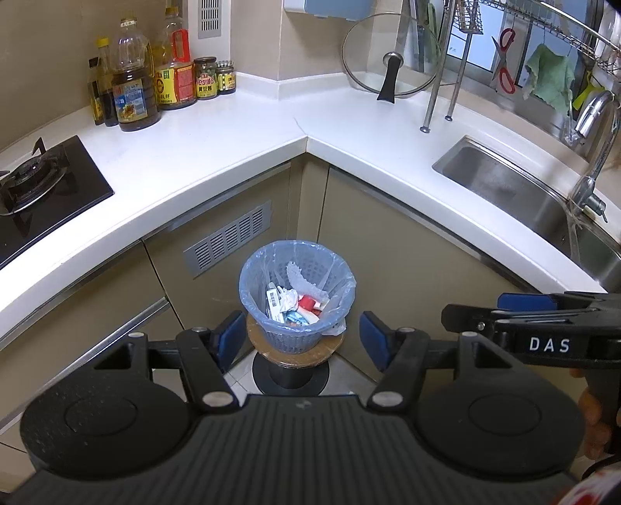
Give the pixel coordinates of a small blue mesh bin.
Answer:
(296, 338)

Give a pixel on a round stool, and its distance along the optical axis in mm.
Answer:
[291,379], 940 mm

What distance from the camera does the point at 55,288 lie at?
0.285 meters

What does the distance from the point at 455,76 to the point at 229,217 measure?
897 mm

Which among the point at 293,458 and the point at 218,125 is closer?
the point at 293,458

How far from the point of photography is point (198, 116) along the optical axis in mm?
622

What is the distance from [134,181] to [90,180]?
0.102 metres

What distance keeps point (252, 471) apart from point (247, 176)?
490mm

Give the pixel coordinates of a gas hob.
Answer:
[35,186]

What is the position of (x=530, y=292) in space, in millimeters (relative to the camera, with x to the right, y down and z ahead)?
(401, 79, 391)

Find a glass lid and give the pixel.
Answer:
[390,58]

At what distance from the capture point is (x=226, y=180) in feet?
1.513

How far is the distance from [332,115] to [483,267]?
0.493 metres

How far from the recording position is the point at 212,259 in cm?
57.3

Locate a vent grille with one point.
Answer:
(227,242)

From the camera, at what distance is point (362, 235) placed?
63.1 centimetres

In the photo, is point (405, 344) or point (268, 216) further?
point (268, 216)

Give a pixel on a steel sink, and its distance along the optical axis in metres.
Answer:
[516, 194], 0.692 metres

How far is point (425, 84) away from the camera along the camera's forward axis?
32.19 inches

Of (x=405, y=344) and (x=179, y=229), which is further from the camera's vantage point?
(x=179, y=229)

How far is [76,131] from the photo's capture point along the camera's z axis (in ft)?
1.881

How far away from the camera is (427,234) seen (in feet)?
1.659

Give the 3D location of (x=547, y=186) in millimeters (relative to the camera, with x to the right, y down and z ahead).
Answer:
(738, -185, 627)
